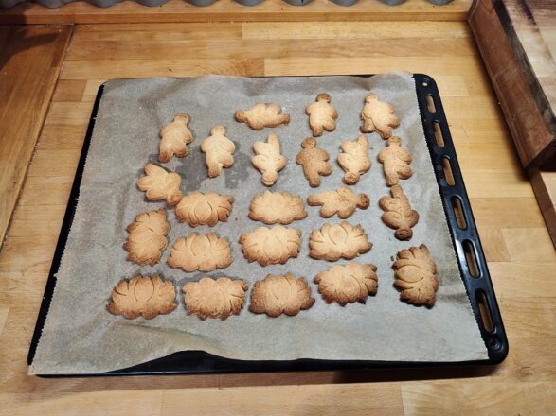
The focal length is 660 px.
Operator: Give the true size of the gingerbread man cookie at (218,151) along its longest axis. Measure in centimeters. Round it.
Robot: 6 centimeters
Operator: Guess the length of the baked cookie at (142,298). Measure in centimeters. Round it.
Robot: 7 centimeters
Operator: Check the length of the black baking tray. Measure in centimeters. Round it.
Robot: 47 centimeters
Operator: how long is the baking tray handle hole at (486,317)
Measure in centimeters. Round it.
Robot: 6 centimeters
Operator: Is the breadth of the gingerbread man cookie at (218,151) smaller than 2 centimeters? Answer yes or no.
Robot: No
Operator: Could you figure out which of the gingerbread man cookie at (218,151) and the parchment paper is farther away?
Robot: The gingerbread man cookie
